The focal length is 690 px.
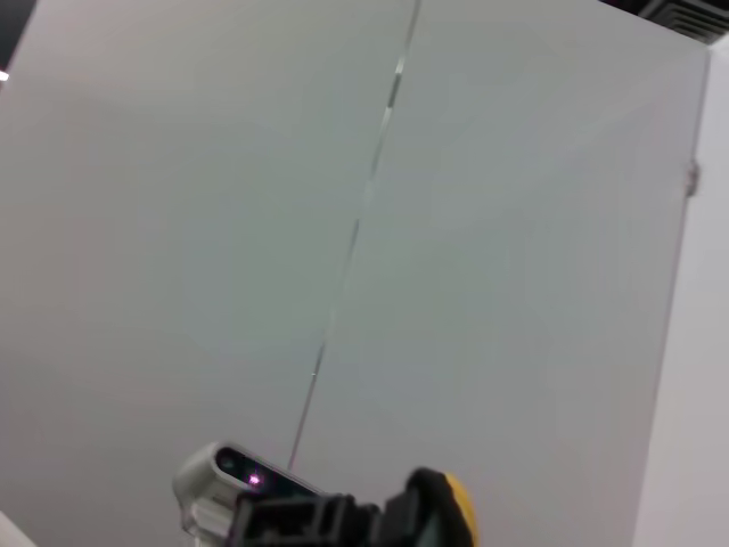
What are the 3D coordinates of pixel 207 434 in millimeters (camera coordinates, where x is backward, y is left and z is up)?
(-735, 174, -169)

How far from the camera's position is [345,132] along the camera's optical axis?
0.85 meters

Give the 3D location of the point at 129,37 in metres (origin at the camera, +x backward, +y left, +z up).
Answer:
(-0.798, 0.278, 0.273)

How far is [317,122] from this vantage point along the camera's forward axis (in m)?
0.84

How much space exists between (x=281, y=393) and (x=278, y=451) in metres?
0.06

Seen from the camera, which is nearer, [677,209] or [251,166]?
[251,166]

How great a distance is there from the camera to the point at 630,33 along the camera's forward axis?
982mm

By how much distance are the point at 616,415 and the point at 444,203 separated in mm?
345

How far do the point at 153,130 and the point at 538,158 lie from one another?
1.588ft

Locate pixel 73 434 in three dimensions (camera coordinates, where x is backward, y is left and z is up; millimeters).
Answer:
(-703, 301, -161)

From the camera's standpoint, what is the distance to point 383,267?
2.717 feet

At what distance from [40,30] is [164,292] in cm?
32.5

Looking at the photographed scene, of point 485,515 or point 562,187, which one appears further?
point 562,187

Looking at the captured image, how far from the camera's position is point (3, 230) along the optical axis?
0.73 metres

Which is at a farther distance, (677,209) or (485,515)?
(677,209)

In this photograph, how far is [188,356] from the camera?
747mm

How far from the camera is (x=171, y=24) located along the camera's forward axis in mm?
814

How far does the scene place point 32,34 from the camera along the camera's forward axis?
0.77 m

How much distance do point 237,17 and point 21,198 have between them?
0.33 metres

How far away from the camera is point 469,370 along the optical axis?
831 millimetres

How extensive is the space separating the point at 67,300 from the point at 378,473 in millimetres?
382
